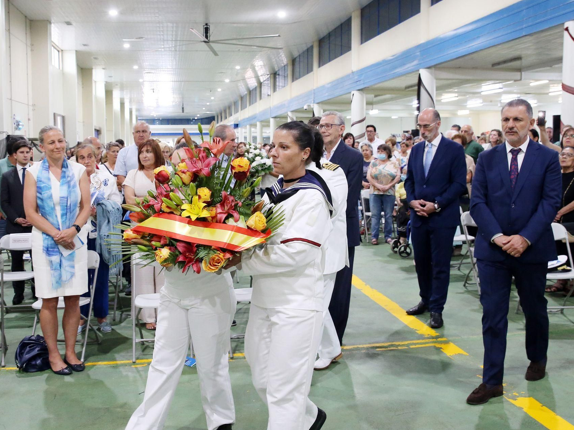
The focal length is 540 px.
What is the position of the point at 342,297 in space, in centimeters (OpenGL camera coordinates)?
(40, -59, -387)

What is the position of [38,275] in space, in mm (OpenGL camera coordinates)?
(-1681, -412, -3563)

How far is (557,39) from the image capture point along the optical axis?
1084 centimetres

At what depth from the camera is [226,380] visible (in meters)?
2.70

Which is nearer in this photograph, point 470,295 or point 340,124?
point 340,124

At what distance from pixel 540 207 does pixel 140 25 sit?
16104 millimetres

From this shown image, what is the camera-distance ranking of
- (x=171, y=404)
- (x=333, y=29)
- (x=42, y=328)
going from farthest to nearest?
(x=333, y=29) → (x=42, y=328) → (x=171, y=404)

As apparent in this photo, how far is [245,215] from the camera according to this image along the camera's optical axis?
2.28 metres

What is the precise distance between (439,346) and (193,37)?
54.9 ft

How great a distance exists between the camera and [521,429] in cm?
298

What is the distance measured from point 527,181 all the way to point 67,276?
9.94ft

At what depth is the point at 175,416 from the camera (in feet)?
10.1

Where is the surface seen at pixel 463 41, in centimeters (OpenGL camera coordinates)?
(364, 360, -1126)

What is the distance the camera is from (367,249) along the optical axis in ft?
28.7

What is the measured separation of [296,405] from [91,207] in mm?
2574

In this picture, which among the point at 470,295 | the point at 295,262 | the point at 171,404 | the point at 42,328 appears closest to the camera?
the point at 295,262

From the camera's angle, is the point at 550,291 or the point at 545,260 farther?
the point at 550,291

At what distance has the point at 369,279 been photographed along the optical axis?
6611mm

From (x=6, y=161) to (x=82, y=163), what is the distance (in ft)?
5.02

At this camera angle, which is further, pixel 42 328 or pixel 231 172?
pixel 42 328

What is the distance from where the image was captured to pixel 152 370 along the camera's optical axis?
2.55 meters

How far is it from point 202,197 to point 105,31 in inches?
685

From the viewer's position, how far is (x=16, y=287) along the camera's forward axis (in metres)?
5.44
